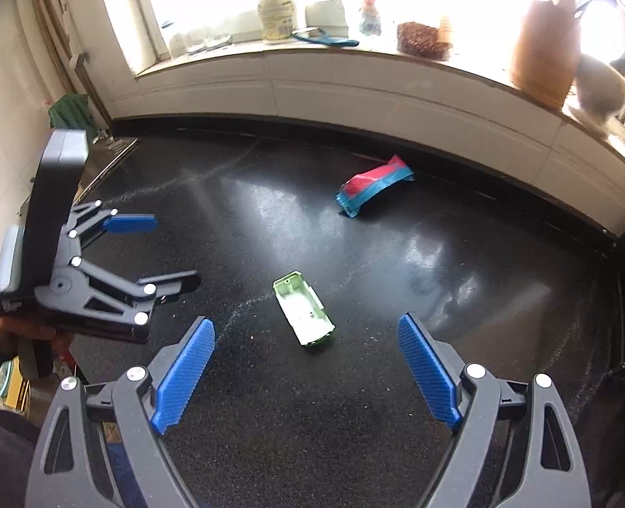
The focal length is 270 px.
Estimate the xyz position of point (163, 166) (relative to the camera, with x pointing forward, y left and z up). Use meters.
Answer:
(0.464, 0.306, 0.180)

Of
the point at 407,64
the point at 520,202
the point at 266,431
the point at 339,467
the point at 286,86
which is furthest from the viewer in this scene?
the point at 286,86

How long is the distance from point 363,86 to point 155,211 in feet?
1.260

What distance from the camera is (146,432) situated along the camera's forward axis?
4.8cm

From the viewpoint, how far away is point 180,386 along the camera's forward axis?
0.078m

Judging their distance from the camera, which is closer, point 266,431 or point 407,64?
point 266,431

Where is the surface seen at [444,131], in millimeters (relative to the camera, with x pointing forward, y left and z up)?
(312, -187, 172)

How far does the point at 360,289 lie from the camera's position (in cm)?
28.1

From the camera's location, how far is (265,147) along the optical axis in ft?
1.457

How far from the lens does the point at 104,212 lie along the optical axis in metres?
0.192

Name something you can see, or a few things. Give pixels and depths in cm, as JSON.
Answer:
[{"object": "green tray", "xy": [304, 309], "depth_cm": 25.6}]

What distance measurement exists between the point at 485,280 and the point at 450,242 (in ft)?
0.218

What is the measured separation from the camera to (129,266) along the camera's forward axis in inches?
12.98

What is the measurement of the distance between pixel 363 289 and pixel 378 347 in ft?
0.213

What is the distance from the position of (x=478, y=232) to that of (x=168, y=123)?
71.6 cm

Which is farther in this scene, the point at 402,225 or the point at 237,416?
the point at 402,225

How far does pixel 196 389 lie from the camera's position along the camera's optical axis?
0.233 meters

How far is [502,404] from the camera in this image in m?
0.059
